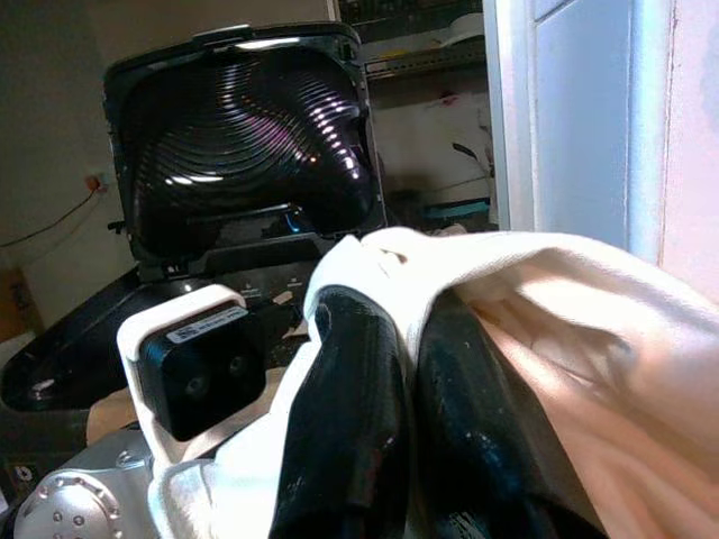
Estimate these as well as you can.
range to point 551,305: 8 cm
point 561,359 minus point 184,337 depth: -8 cm
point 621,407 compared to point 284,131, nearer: point 621,407
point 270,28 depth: 80 cm
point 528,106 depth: 35 cm
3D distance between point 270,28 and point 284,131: 18 cm
